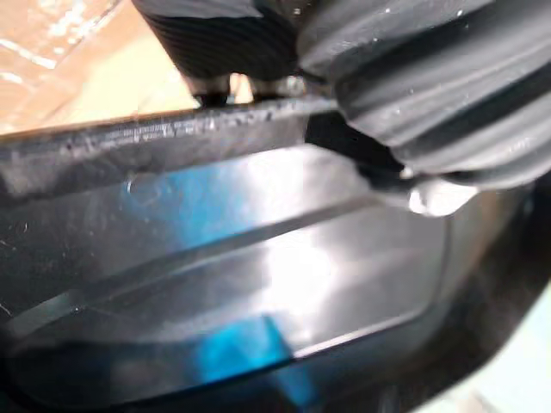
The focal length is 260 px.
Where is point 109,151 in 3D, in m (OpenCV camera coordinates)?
(-0.043, -0.016, 0.065)

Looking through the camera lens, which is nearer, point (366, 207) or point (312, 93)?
point (312, 93)

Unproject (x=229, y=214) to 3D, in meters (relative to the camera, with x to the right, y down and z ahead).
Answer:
(-0.018, 0.000, 0.086)

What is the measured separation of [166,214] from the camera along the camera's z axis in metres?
0.08

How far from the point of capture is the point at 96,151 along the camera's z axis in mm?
64

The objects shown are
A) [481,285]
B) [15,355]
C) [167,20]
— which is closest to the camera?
[167,20]

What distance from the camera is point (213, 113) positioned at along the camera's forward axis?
69mm

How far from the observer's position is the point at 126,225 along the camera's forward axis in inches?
3.02

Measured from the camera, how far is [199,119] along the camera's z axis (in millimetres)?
68

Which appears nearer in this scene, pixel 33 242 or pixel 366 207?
pixel 33 242

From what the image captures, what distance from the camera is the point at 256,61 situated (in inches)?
2.52

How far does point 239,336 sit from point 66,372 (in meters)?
0.06

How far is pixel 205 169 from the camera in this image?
7.6 cm

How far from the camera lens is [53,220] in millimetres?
69

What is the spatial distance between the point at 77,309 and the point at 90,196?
0.04 metres

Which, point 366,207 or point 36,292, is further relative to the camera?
point 366,207

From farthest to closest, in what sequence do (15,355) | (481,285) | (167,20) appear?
(481,285)
(15,355)
(167,20)

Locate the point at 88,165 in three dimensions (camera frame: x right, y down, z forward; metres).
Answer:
(-0.049, -0.012, 0.065)

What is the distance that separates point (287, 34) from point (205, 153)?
36 mm

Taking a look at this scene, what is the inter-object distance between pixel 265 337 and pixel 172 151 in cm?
8.6

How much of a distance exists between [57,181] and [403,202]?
96 mm

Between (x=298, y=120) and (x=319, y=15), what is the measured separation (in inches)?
1.32

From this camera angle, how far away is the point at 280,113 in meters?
0.07
